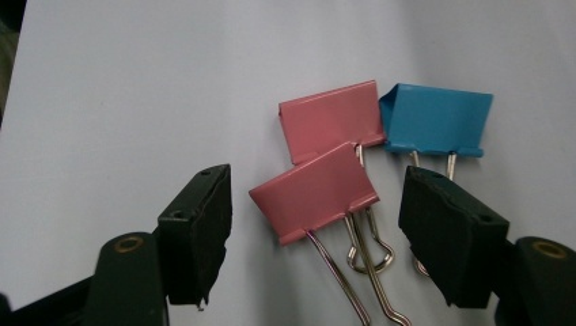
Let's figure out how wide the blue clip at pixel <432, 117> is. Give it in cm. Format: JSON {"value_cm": 2.7}
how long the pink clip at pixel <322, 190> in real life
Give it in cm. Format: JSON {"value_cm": 4.0}
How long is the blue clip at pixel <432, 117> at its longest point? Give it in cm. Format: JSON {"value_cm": 4.2}
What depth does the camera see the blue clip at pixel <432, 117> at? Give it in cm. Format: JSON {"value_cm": 12.1}
